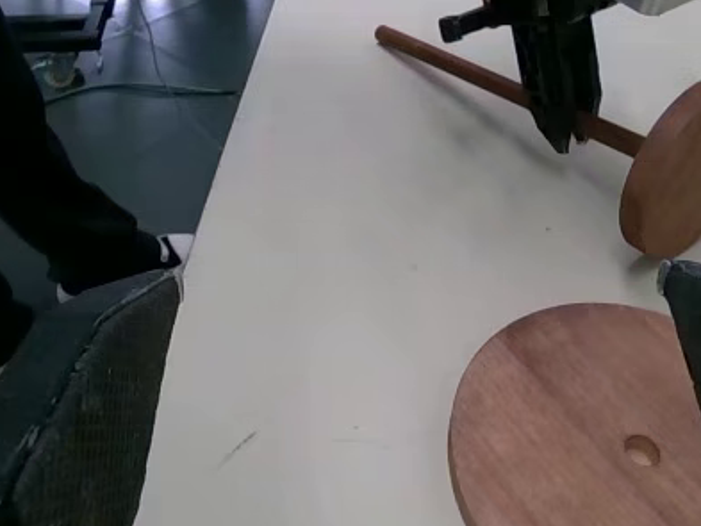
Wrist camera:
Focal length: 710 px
Q1. Tell me the distance between the camera and the spot at (136, 491).
A1. Roughly 8.7 centimeters from the viewpoint.

Q2. The spot at (414, 52) is further than the spot at (496, 18) by how much?
A2. Just about 10.4 centimeters.

Q3. Need the closer of the spot at (98, 400) and the spot at (546, 173) to the camera.
A3. Looks like the spot at (98, 400).

Q4. Based on this photo, what's the distance between the spot at (414, 52) and the spot at (546, 173)?
A4. Around 13.1 centimeters, point to point.

Q5. Is the spot at (668, 223) nearer to the point the photo was taken from than the spot at (68, 439)? True or false?
A5. false

